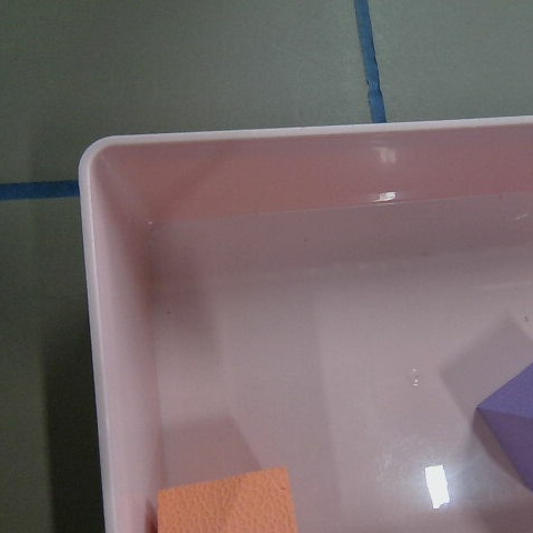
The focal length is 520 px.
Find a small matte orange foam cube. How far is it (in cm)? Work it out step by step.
Position in the image: (251, 502)
Endpoints: (159, 500), (292, 500)
Apparent size = 292 − 159 = 133 px
Real size ≈ 6.1 cm
Depth = focal length × real size ÷ apparent size = 520 × 6.1 ÷ 133 = 23.8 cm
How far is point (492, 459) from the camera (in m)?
0.319
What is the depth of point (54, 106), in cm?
31.2
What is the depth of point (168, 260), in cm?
30.7
